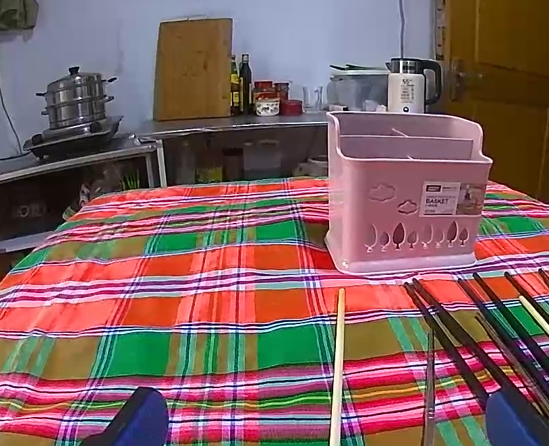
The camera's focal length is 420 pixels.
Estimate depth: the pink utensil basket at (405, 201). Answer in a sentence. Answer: The estimated depth of the pink utensil basket at (405, 201) from the camera is 35.4cm.
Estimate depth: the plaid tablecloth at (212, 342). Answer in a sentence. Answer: The estimated depth of the plaid tablecloth at (212, 342) from the camera is 28.7cm.
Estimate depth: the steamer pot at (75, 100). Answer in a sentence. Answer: The estimated depth of the steamer pot at (75, 100) from the camera is 132.4cm.
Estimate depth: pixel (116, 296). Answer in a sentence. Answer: The estimated depth of pixel (116, 296) from the camera is 34.7cm.
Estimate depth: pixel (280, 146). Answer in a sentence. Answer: The estimated depth of pixel (280, 146) from the camera is 177.4cm.
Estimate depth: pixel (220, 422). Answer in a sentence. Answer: The estimated depth of pixel (220, 422) from the camera is 21.2cm.
